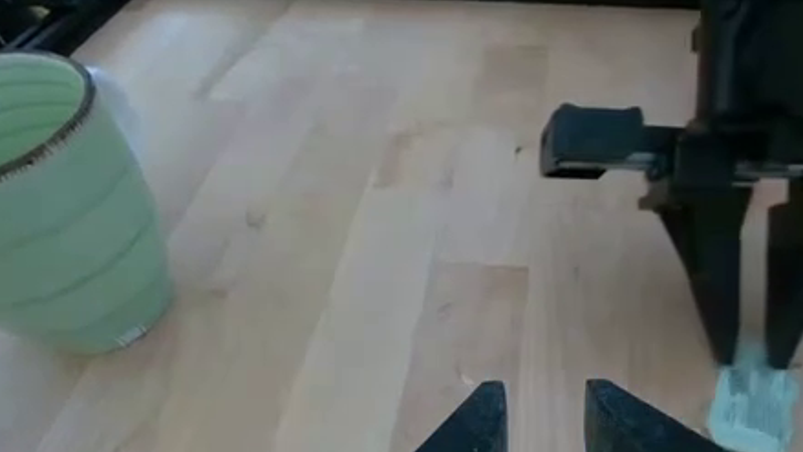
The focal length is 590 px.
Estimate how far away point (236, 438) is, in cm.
23.5
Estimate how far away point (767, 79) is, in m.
0.19
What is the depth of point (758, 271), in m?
0.29
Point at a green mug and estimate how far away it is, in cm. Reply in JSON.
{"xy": [28, 227], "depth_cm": 19.3}
